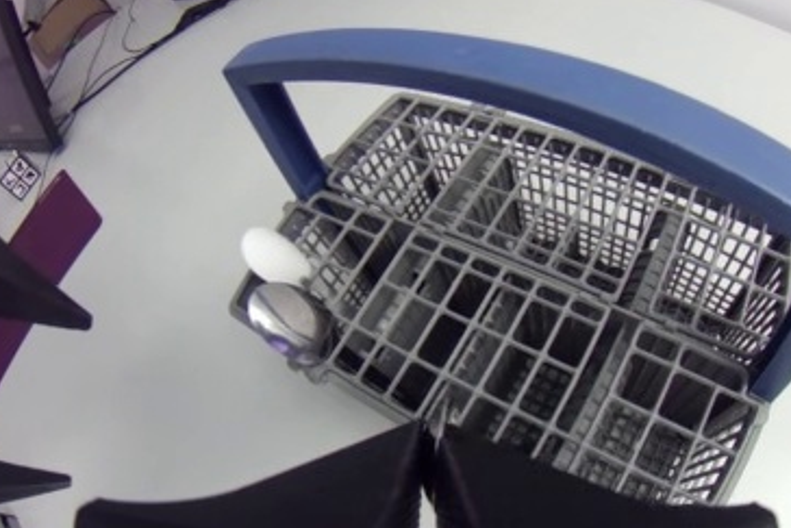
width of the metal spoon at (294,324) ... 1in
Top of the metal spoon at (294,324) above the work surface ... 6in
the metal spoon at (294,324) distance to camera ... 7in
